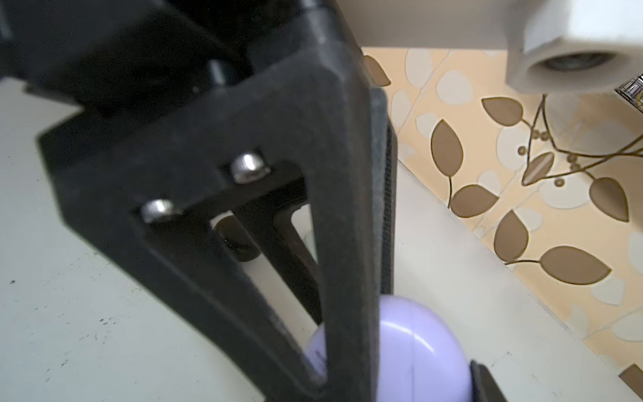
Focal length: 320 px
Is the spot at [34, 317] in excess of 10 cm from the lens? Yes.
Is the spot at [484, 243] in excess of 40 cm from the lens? Yes.
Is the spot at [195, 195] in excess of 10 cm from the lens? No.
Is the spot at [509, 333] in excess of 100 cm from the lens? No.
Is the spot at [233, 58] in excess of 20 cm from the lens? No.
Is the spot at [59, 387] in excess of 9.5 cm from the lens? Yes.
